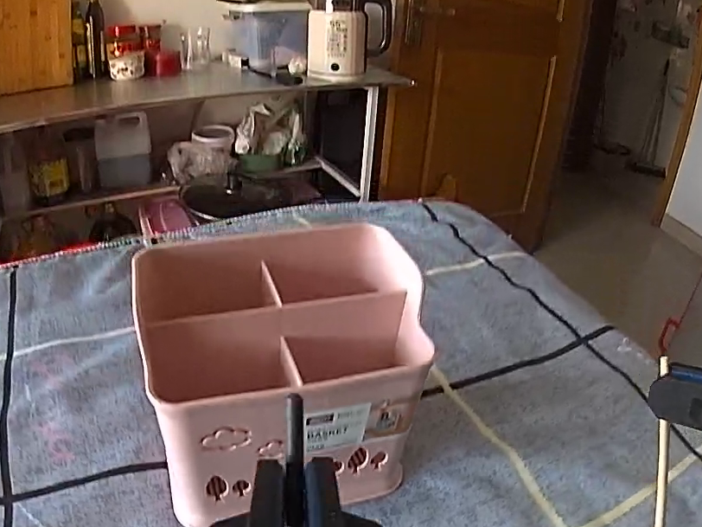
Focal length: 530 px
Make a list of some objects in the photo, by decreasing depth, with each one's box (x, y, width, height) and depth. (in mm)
1. clear plastic container: [94, 112, 57, 78]; 1367 mm
2. clear plastic container: [225, 1, 84, 72]; 1259 mm

